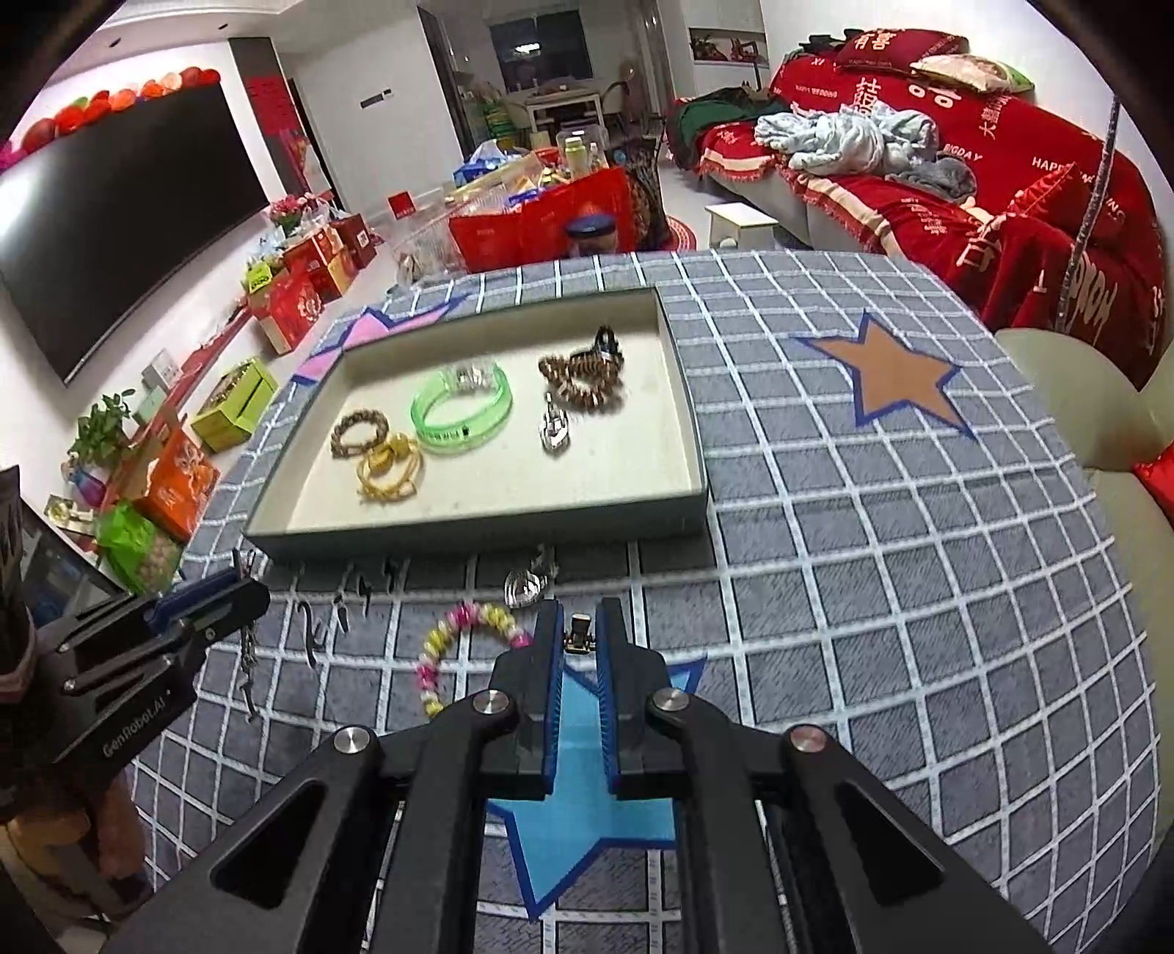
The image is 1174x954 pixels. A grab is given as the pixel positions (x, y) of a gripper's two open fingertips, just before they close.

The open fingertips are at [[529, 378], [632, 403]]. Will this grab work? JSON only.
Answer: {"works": true}

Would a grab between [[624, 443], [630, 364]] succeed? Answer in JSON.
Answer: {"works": false, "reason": "slips"}

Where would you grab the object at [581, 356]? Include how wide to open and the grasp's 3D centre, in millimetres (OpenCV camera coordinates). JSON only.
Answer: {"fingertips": [[530, 393], [633, 372]], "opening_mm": 74, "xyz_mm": [5, -84, 308]}

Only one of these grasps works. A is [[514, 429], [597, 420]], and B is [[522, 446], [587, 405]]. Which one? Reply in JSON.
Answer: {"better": "A", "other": "slips"}

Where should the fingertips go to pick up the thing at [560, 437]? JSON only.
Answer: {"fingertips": [[521, 438], [587, 420]]}

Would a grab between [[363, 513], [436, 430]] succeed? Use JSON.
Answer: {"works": false, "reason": "blocked"}

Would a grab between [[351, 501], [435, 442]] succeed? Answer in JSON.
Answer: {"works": false, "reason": "blocked"}

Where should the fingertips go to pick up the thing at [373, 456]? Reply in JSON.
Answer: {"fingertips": [[353, 476], [438, 466]]}

